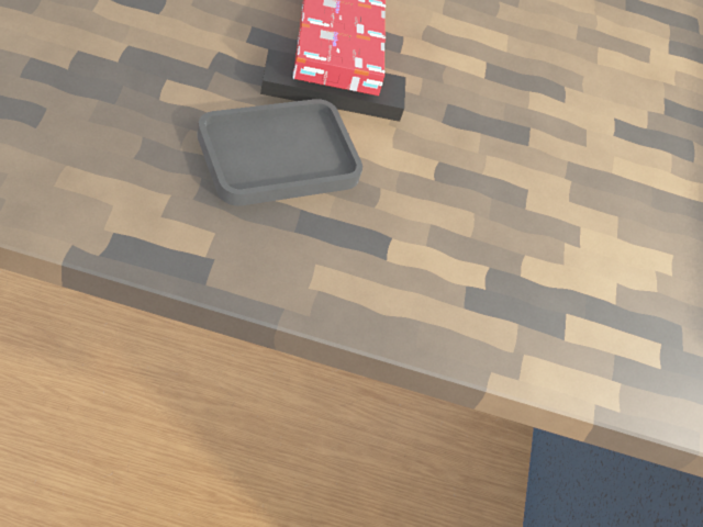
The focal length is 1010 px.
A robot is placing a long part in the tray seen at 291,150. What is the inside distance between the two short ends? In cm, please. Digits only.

10.5

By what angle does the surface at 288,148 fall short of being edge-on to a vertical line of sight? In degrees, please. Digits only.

90

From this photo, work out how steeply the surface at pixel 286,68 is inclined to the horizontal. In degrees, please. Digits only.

0

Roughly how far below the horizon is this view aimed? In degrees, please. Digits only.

52

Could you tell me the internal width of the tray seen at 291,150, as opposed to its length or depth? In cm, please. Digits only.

7.5

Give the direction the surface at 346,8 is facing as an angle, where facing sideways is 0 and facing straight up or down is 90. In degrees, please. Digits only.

81

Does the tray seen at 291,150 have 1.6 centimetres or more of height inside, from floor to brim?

no

